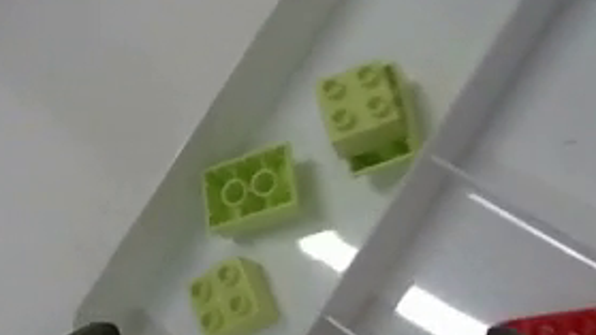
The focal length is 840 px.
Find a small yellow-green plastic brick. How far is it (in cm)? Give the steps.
Position in the image: (233, 301)
Edges: (194, 316), (267, 287)
Span in the image = √((267 - 194)² + (316 - 287)²) = 79 px
True span ≈ 3.7 cm
Depth = focal length × true span / span in the image = 840 × 3.7 / 79 = 39.3 cm
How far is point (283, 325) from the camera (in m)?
0.396
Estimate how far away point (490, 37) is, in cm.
38.5
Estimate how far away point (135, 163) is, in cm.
45.8
